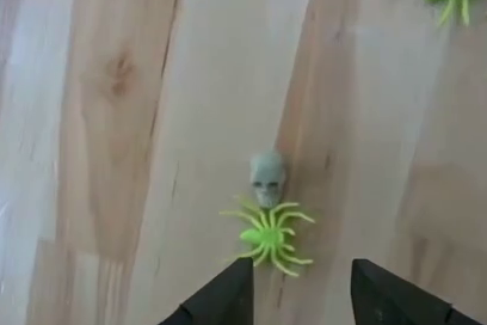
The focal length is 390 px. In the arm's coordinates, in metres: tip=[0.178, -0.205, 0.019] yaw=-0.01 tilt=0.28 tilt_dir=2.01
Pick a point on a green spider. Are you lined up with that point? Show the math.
Green spider: at (266, 235)
Where the gripper would land: (307, 254)
Error right in the picture ≈ -0.014 m
Error up in the picture ≈ 0.007 m
Picture right, in the arm's axes = (cos(yaw), sin(yaw)) = (cos(-0.01), sin(-0.01)) = (1.000, -0.010)
Picture up, in the arm's axes = (-sin(yaw), cos(yaw)) = (0.010, 1.000)
Move = error right × picture right + error up × picture up = -0.014 × (1.000, -0.010) + 0.007 × (0.010, 1.000) = (-0.014, 0.007) m
New position = tip + move = (0.178, -0.205) + (-0.014, 0.007) = (0.164, -0.198) m
Distance to move = √((-0.014)² + 0.007²) = 0.016 m
Lined up (within 0.02 m)? 0.016 < 0.02, so yes
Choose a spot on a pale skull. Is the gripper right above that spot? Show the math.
Pale skull: at (269, 170)
Where the gripper would land: (307, 254)
Error right in the picture ≈ -0.013 m
Error up in the picture ≈ 0.030 m
Picture right, in the arm's axes = (cos(yaw), sin(yaw)) = (cos(-0.01), sin(-0.01)) = (1.000, -0.010)
Picture up, in the arm's axes = (-sin(yaw), cos(yaw)) = (0.010, 1.000)
Move = error right × picture right + error up × picture up = -0.013 × (1.000, -0.010) + 0.030 × (0.010, 1.000) = (-0.013, 0.030) m
New position = tip + move = (0.178, -0.205) + (-0.013, 0.030) = (0.165, -0.175) m
Distance to move = √((-0.013)² + 0.030²) = 0.033 m
Lined up (within 0.02 m)? 0.033 ≥ 0.02, so no
